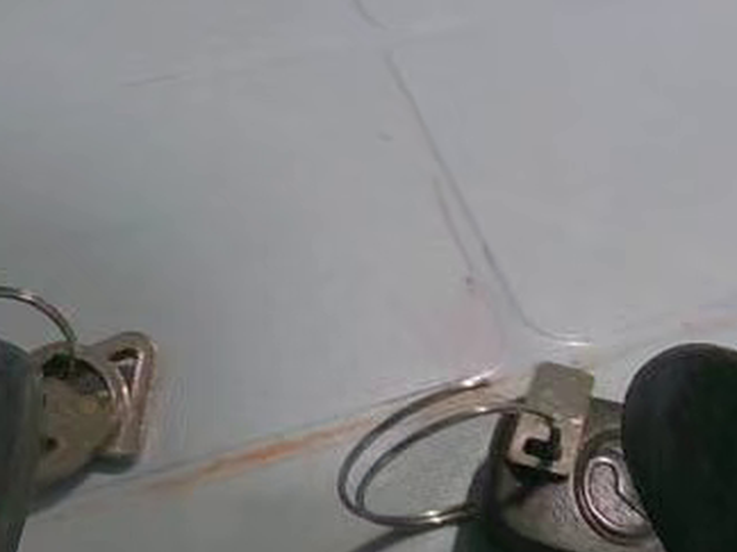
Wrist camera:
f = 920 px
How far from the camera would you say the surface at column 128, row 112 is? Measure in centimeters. 19.1 centimeters.
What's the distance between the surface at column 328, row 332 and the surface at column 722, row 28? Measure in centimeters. 13.5 centimeters.
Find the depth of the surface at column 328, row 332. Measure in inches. 5.8 inches.
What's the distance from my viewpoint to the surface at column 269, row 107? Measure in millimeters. 195 millimeters.
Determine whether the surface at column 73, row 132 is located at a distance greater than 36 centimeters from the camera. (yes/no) No.
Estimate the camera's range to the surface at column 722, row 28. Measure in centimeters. 22.7 centimeters.
